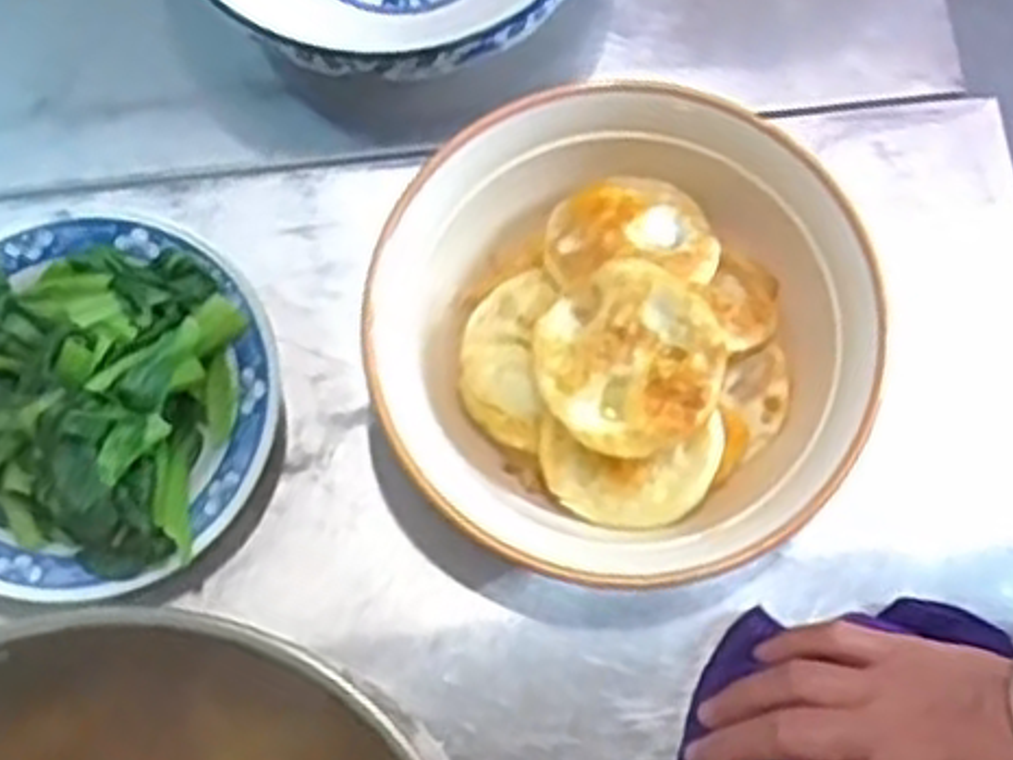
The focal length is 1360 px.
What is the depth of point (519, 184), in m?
0.551
